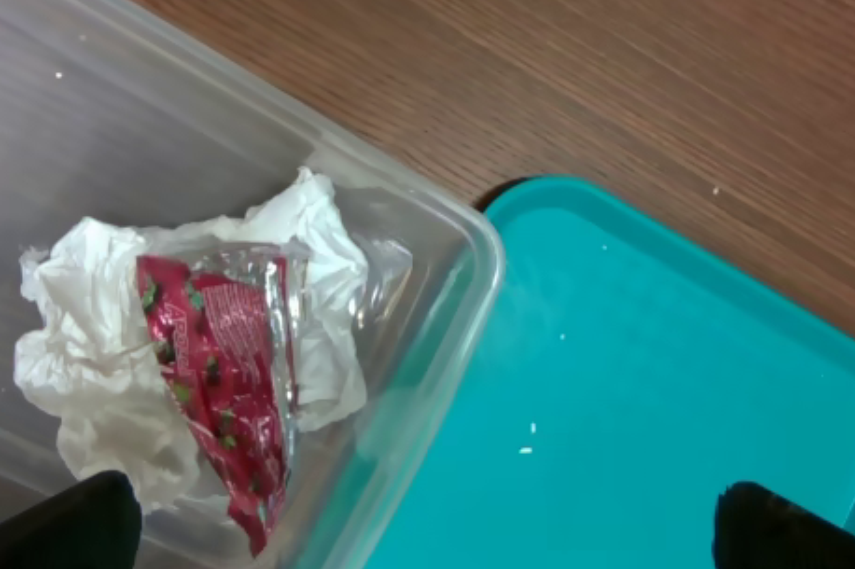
the white napkin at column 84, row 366 left-right relation to gripper = left
the red wrapper lateral side relative to the gripper = left
the red wrapper depth (from camera) (meters) = 0.24
